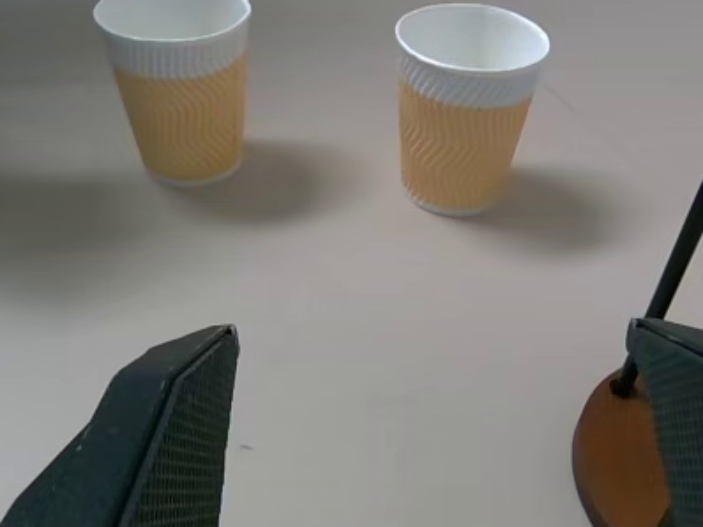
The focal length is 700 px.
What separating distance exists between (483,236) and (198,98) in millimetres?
151

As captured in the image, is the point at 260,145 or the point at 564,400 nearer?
the point at 564,400

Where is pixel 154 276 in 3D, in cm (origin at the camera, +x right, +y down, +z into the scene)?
(-8.5, 0.6, 30.2)

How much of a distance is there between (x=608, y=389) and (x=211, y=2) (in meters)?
0.264

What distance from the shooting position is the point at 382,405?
254mm

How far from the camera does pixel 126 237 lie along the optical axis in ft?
1.056

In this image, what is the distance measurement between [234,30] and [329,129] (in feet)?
0.308

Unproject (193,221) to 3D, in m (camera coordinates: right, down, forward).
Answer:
(-0.075, -0.019, 0.332)

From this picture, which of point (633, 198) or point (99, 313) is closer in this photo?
point (99, 313)

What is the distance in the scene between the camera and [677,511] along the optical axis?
0.300 feet

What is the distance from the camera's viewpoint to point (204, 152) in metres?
0.354

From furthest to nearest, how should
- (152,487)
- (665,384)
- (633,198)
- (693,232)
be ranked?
(633,198)
(693,232)
(665,384)
(152,487)

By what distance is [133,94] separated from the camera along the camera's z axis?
13.09 inches

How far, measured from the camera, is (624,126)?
409 mm

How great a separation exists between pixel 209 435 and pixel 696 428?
0.060 metres

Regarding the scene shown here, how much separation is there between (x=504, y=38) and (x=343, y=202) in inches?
4.43

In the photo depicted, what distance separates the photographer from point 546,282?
311mm

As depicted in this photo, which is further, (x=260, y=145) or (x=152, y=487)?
(x=260, y=145)

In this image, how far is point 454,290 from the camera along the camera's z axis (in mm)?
304

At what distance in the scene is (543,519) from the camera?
22.5cm

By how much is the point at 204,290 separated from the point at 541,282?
0.484 ft

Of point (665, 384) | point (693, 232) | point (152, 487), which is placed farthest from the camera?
point (693, 232)

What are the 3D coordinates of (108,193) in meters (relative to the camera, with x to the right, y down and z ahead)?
(-0.120, -0.034, 0.346)
